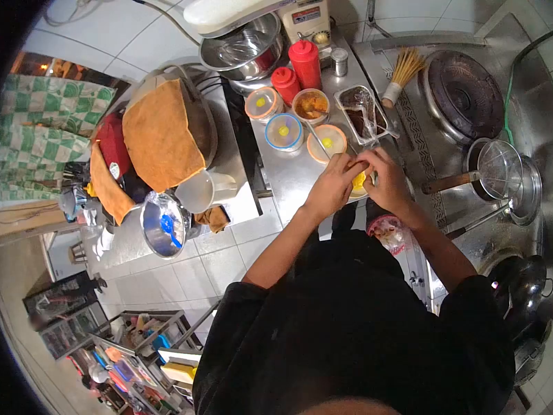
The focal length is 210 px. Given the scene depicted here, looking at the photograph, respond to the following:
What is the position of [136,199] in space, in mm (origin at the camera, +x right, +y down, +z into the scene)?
(-517, -31, 656)

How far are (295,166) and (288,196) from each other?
90 millimetres

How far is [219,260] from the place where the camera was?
1.599m

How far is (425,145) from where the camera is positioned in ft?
1.884

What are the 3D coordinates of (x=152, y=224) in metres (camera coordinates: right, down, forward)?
(-0.474, 0.063, 0.709)

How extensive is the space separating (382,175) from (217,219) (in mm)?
501

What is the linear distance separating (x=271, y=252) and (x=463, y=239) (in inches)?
28.29

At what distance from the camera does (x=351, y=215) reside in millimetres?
1313

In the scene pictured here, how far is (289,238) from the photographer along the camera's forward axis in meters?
0.430

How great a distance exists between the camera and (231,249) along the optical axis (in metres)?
1.571

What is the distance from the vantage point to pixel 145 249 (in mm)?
802

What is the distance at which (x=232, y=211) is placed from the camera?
0.679m

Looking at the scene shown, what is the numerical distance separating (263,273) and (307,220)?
0.143 meters

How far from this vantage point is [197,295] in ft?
5.556

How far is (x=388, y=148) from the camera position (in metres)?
0.546

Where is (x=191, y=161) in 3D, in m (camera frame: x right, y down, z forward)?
(-0.218, -0.114, 0.502)
